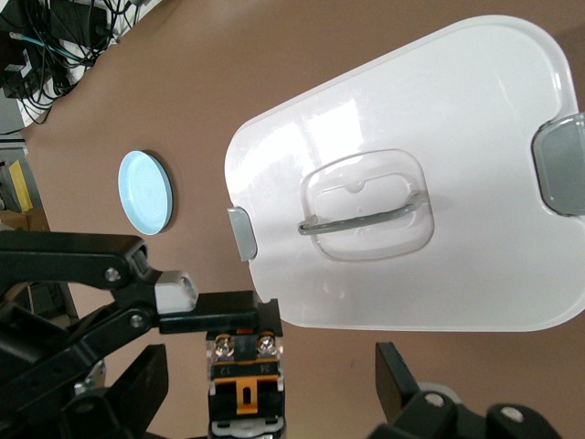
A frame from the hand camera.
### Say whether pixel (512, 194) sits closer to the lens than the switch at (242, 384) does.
no

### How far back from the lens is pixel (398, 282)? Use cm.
31.8 centimeters

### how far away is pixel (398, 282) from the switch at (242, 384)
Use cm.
20.7 centimeters

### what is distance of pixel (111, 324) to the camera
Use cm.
14.7 centimeters

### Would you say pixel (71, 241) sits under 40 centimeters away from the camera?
yes

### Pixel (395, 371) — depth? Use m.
0.122 meters

